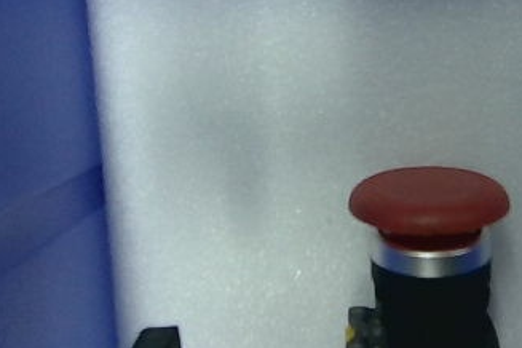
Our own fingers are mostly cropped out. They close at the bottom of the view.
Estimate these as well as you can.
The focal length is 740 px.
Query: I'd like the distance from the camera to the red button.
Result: approx. 6.6 inches
